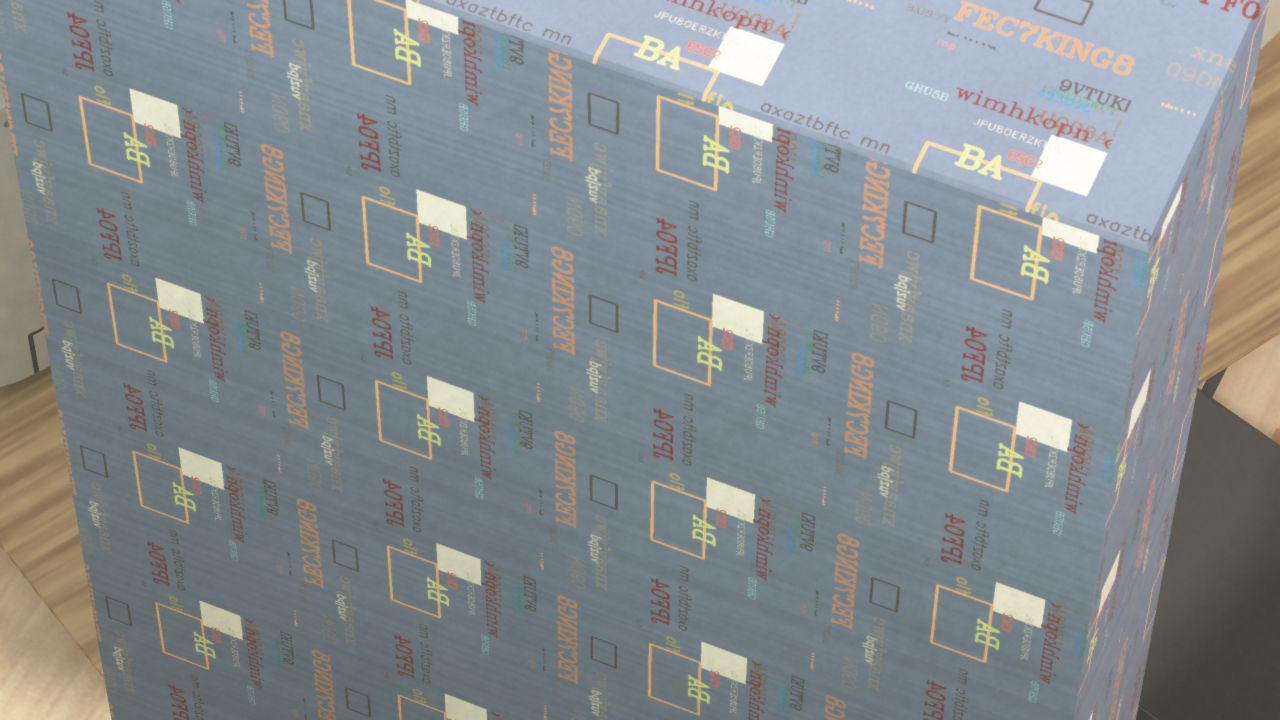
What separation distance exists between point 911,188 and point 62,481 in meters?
0.348

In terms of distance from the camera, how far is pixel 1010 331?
2.192 feet

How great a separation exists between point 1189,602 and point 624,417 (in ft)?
0.769

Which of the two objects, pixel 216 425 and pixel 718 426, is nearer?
pixel 718 426

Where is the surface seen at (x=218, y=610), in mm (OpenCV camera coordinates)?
(-79, 47, 838)

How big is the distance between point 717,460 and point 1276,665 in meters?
0.230

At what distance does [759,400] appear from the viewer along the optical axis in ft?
2.329

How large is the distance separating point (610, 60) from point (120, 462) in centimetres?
18.6

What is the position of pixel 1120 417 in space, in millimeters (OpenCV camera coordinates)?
(72, 9, 673)

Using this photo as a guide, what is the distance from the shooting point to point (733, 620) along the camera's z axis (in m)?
0.765

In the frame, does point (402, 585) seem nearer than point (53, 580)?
Yes

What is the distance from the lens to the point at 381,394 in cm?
75.5

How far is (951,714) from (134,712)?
19.8 cm

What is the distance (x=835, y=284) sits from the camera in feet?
2.222

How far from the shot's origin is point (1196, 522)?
94.1cm

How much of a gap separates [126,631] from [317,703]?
0.133ft

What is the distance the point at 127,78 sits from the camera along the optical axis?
713 mm

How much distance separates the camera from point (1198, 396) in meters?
0.960

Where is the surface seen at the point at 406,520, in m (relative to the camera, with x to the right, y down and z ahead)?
(-0.041, 0.028, 0.784)

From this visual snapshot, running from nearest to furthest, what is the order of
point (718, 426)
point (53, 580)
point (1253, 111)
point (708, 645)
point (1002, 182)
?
point (1002, 182), point (718, 426), point (708, 645), point (53, 580), point (1253, 111)

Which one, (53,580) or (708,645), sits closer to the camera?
(708,645)

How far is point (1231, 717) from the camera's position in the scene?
2.996 ft

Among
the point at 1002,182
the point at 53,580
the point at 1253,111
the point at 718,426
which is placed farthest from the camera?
the point at 1253,111
